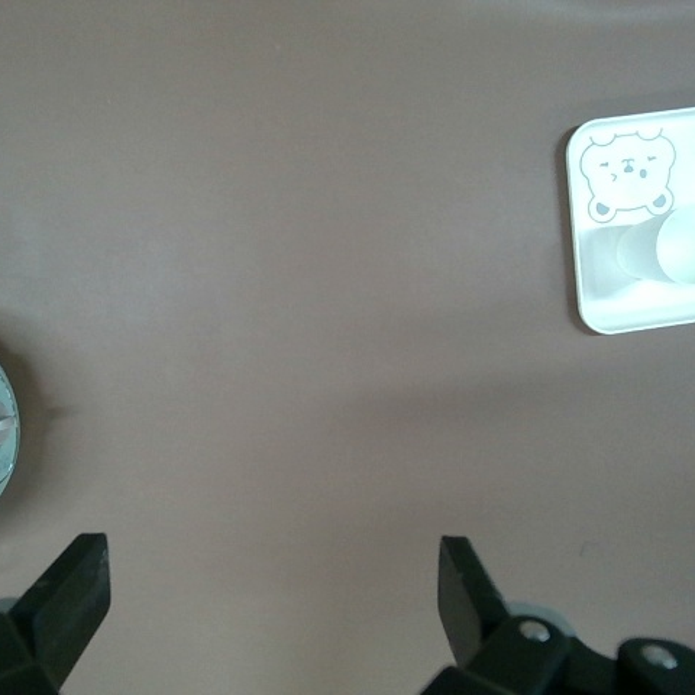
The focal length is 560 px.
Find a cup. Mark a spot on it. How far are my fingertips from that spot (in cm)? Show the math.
Where the fingertips would meet: at (273, 565), depth ≈ 16.4 cm
Cup: at (685, 246), depth ≈ 50.8 cm
Ahead = object depth - fingertip depth = 50.8 - 16.4 = 34.4 cm
Right of the fingertips ≈ 35.5 cm
Down from the fingertips ≈ -16.0 cm
Distance = √(ahead² + right² + down²) = √(34.4² + 35.5² + (-16.0)²) = 52.0 cm
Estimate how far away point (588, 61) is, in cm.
57.3
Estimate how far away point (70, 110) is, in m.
0.553
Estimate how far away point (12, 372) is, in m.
0.576
